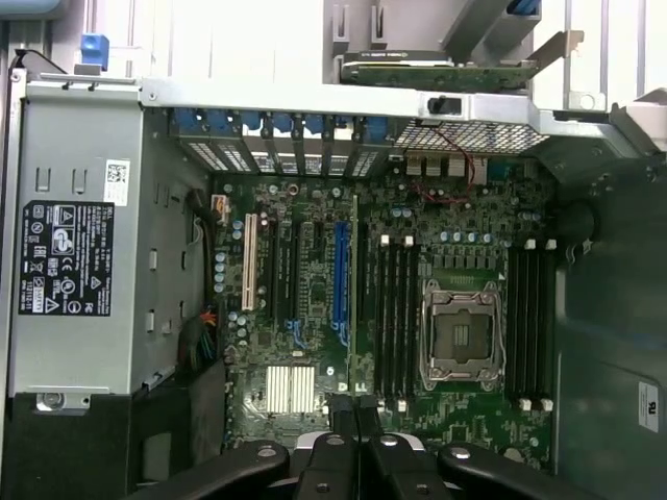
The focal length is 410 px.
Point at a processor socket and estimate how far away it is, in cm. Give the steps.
Pixel: (462, 348)
Edges: (462, 292), (462, 380)
Size in pixels = 380 - 292 = 88 px
Real size ~ 8.2 cm
Depth = focal length * real size / size in pixels = 410 * 8.2 / 88 = 38.2 cm
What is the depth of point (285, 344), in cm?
37.7
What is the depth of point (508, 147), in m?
0.337
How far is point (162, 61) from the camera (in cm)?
39.6
